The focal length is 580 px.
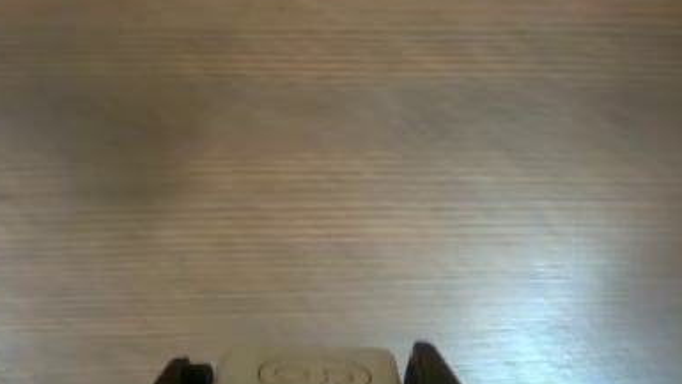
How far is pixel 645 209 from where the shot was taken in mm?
170

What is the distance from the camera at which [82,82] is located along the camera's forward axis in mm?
138

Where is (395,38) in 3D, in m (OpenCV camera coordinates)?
(0.014, -0.039, 0.148)

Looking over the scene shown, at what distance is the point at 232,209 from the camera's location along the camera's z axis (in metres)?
0.151

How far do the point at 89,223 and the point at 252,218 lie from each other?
4.3cm

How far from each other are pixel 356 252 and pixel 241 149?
1.65 inches

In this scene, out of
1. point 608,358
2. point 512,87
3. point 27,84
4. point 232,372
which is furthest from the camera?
point 608,358

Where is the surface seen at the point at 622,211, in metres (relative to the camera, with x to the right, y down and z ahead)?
(0.079, 0.005, 0.169)

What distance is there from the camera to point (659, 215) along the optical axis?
0.561ft

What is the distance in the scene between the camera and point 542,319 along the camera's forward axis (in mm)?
172

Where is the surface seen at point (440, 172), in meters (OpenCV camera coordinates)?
(0.026, -0.005, 0.158)

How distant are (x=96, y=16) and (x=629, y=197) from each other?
151 millimetres

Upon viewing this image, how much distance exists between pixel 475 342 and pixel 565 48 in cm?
8.5

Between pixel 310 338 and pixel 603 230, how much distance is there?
0.289 ft

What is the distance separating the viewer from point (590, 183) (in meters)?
0.166

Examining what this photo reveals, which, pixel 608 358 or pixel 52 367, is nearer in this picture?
pixel 52 367

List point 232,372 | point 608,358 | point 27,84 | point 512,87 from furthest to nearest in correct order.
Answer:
point 608,358 → point 512,87 → point 27,84 → point 232,372

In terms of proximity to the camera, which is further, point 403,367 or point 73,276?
point 403,367

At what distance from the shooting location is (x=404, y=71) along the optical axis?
0.494ft

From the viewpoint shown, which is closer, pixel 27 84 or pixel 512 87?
pixel 27 84

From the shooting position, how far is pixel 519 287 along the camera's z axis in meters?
0.169

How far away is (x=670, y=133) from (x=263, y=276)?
119 mm

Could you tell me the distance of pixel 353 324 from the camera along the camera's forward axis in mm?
163
